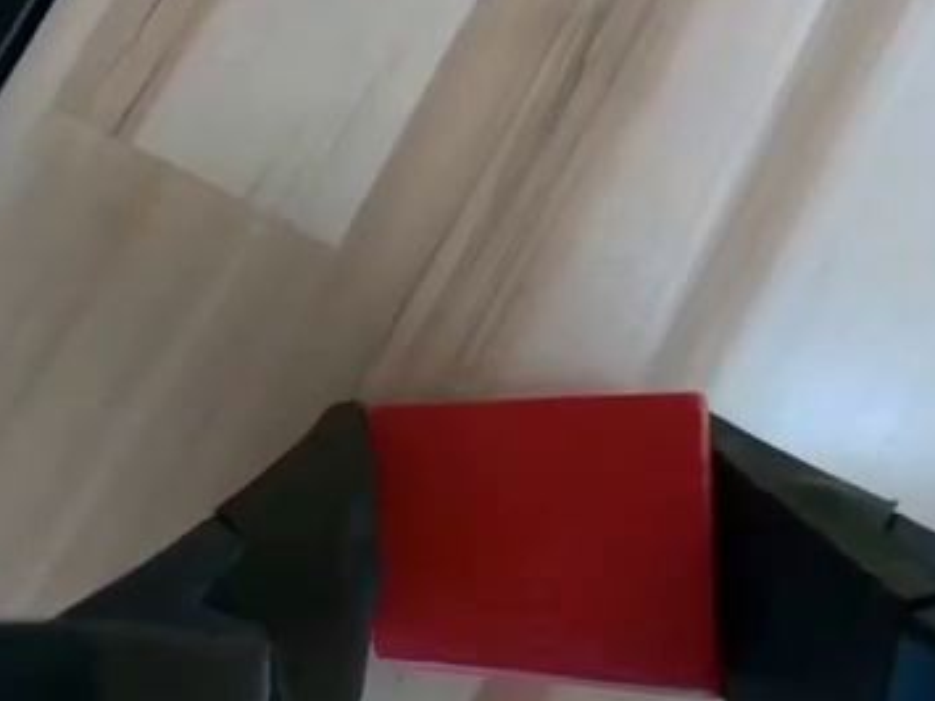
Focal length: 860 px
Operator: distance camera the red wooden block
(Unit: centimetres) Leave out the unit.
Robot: 9.0
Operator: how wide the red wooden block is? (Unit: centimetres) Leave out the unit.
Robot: 3.5
